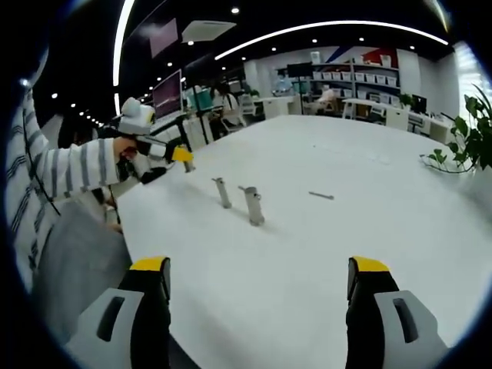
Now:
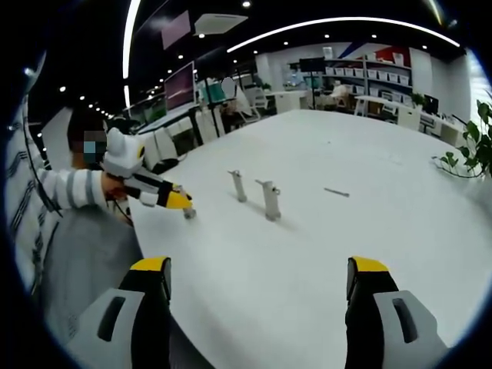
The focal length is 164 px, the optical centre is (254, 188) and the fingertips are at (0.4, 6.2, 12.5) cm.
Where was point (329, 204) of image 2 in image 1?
[316, 208]
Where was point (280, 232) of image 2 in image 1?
[266, 237]
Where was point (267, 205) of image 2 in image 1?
[250, 211]
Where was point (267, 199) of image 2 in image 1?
[250, 205]
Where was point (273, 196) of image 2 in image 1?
[255, 201]
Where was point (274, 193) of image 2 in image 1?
[255, 198]
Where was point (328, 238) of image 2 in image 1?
[314, 241]
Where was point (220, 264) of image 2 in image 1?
[205, 269]
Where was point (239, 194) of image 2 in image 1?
[224, 201]
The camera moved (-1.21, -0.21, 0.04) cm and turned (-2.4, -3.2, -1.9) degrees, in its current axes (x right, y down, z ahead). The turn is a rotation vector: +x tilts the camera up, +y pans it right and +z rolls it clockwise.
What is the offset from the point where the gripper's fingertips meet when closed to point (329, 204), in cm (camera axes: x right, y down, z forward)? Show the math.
In image 1: (316, 208)
Lens distortion: small
Without the rotation = (316, 208) rotated by (2.4, 3.2, 1.9) degrees = (326, 204)
Shift in x = 326 - 329 = -3 px, too small to triangulate
Depth ≈ 26.7 cm
Right of the camera ≈ 13.4 cm
Down from the camera ≈ 3.0 cm
Offset = (right, down, depth) - fingertips = (13.4, 3.0, 26.7) - (0.4, 6.2, 12.5) = (13.0, -3.2, 14.2) cm
Would closing now pinch that exact spot? no
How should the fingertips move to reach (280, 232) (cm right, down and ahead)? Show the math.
In image 1: (266, 237)
Lens distortion: small
Without the rotation = (266, 237) rotated by (2.4, 3.2, 1.9) degrees = (274, 230)
Shift in x = 274 - 280 = -6 px, too small to triangulate
Depth ≈ 24.1 cm
Right of the camera ≈ 4.1 cm
Down from the camera ≈ 6.8 cm
Offset = (right, down, depth) - fingertips = (4.1, 6.8, 24.1) - (0.4, 6.2, 12.5) = (3.7, 0.6, 11.6) cm
Would closing now pinch that exact spot? no
